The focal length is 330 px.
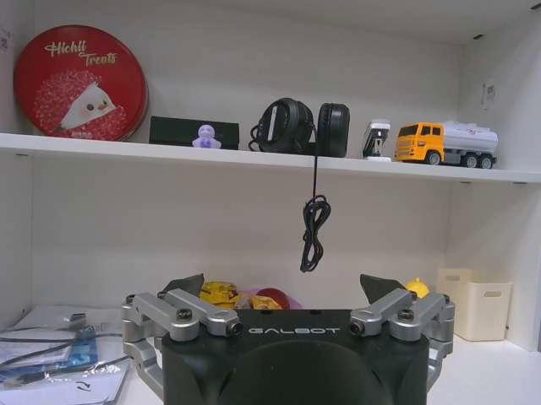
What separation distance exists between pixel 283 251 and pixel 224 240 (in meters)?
0.139

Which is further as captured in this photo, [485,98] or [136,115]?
[485,98]

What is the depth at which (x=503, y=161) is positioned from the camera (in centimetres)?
69.7

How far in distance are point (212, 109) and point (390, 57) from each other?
1.454ft

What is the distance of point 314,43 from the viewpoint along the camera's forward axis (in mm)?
744

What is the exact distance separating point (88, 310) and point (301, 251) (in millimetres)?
467

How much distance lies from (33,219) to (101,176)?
0.157 meters

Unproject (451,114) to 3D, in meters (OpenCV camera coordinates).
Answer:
(0.467, -0.230, 0.825)

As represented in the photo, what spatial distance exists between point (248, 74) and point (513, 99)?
22.04 inches

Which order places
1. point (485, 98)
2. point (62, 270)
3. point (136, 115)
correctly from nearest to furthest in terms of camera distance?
1. point (136, 115)
2. point (62, 270)
3. point (485, 98)

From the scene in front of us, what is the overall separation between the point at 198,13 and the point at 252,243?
19.97 inches

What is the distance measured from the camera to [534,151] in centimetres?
63.5

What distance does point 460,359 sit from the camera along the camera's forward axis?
1.937 ft

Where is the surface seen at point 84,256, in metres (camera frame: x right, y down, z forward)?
(-0.376, 0.107, 0.683)

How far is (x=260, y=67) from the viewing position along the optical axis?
725 mm

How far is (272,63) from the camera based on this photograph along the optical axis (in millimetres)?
729

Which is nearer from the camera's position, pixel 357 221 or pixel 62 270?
pixel 62 270

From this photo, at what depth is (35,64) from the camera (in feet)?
1.879

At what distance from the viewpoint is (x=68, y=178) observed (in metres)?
0.663

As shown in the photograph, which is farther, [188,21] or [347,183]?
[347,183]

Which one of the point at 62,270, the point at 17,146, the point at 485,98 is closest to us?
the point at 17,146

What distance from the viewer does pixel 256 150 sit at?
0.723 meters

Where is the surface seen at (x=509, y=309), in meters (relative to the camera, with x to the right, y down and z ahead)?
(0.499, 0.213, 0.672)
